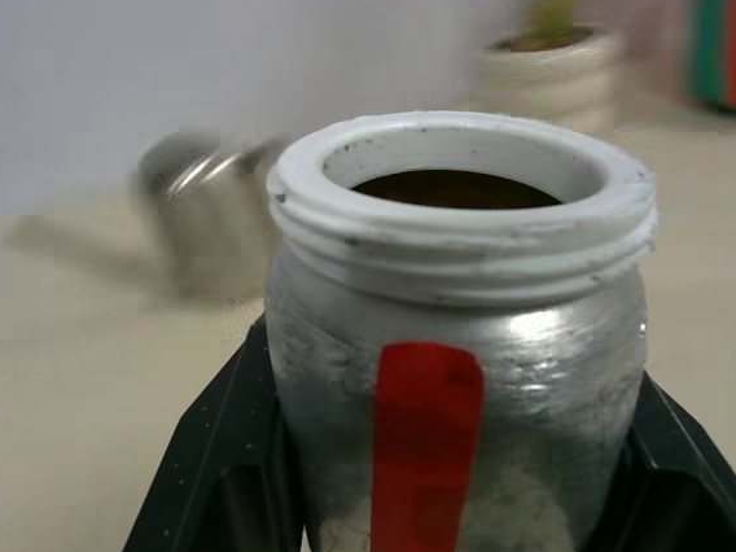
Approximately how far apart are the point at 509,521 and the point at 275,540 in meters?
0.028

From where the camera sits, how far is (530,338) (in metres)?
0.053

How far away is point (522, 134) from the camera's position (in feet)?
0.223

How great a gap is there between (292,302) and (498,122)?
0.123 ft

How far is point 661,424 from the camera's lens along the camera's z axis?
62 mm

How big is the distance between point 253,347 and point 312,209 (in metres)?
0.027

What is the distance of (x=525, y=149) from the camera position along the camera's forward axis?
0.068 metres

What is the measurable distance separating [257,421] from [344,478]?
0.49 inches

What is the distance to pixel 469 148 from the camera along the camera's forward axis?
2.78 inches

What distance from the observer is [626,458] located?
2.36 inches

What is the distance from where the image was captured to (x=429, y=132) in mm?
70

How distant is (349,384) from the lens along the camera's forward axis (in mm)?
55

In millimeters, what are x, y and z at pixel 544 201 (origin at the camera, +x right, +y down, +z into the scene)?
(24, -10, 68)

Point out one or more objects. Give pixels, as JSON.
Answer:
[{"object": "jar", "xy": [458, 355]}]

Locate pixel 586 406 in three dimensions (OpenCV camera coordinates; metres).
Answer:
(0.024, 0.014, 0.055)
